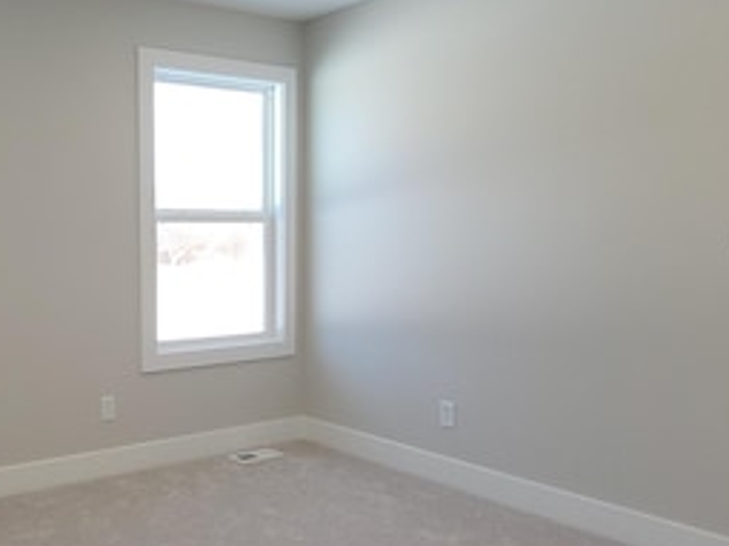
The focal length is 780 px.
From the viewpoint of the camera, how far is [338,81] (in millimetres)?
4336

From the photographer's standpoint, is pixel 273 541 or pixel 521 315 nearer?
pixel 273 541

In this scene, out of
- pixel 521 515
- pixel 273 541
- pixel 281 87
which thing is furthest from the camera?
pixel 281 87

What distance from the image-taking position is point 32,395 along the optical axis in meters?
3.41

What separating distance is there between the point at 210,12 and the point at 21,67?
112 centimetres

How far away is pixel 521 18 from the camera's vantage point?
3.59 meters

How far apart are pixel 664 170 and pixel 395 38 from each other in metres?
1.44

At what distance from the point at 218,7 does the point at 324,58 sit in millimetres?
662

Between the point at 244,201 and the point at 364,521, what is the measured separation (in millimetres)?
1911

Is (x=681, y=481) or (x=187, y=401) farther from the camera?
(x=187, y=401)

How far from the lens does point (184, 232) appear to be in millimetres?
4135

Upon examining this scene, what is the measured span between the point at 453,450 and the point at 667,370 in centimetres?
106

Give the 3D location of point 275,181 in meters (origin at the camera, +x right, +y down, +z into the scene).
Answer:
(-0.52, -0.52, 4.46)

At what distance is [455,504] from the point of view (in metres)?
3.67

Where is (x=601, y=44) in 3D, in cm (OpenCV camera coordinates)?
(85, -87, 337)

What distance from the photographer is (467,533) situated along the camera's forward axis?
333 centimetres

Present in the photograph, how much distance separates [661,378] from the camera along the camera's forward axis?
3303mm

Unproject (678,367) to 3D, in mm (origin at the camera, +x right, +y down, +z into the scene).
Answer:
(1076, 347, 3259)

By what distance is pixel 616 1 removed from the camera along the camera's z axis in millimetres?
3328

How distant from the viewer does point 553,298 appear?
358 cm

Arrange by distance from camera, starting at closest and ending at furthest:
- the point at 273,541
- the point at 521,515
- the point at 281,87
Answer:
the point at 273,541
the point at 521,515
the point at 281,87

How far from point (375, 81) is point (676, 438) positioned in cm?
210

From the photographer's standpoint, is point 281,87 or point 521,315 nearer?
point 521,315
